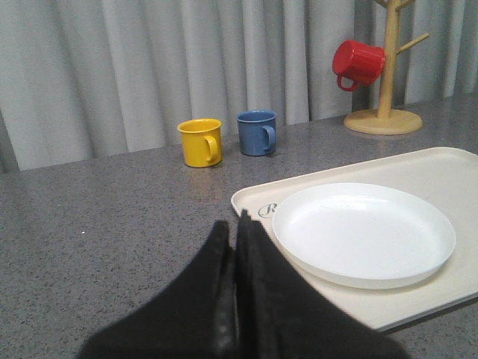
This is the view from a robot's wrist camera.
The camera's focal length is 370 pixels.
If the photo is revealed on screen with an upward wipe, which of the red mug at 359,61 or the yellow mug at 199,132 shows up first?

the yellow mug

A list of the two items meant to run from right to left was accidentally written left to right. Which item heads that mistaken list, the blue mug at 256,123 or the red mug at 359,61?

the blue mug

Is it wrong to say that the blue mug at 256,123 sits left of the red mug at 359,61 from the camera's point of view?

no

